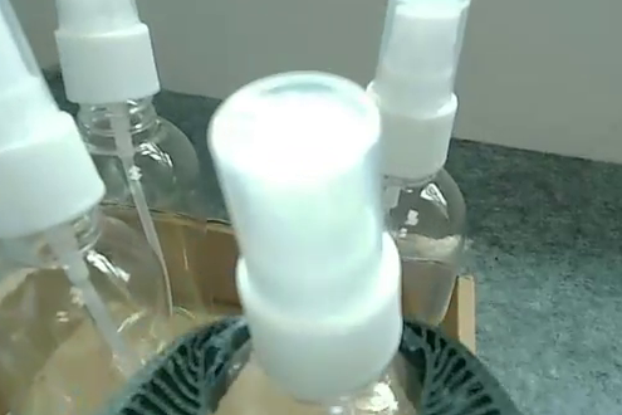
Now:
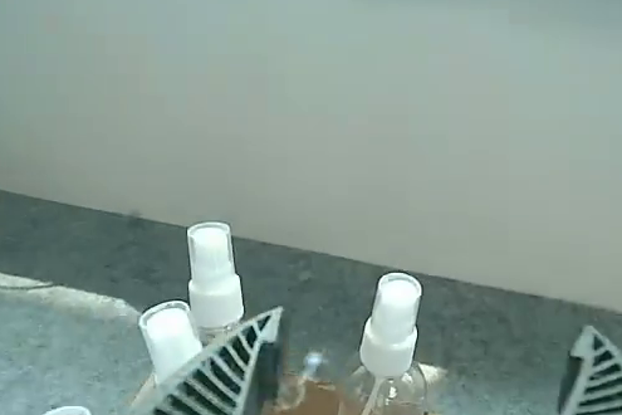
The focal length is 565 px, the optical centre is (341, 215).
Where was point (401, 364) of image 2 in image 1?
[425, 156]
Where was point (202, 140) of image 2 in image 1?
out of view
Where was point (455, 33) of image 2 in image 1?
out of view
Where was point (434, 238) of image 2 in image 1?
hidden
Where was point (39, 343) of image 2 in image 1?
out of view
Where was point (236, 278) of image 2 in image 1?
[143, 26]
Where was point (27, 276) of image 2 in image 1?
out of view
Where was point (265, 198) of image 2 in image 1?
[230, 35]
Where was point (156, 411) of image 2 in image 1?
on the gripper
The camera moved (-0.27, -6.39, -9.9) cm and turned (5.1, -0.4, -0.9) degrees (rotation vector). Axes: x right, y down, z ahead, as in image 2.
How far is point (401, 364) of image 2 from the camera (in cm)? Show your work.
In image 1: (425, 156)
Lens distortion: small
Corrected for the turn = (425, 156) rotated by (-5.1, 0.4, 0.9) degrees = (429, 208)
Shift in y = 208 − 364 = -156 px
Pixels from centre = 208 − 215 = -7 px
Depth = (focal length × move down − pixels from centre × move ahead) / shift = (565 × (-6.39) − (-7) × (-9.9)) / (-156) = (-3610.35 − 69.3) / (-156) = -3679.65 / (-156) = 23.6 cm
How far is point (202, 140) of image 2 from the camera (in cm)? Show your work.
In image 1: out of view, so can't triangulate
Depth by eye ≈ 42.9 cm
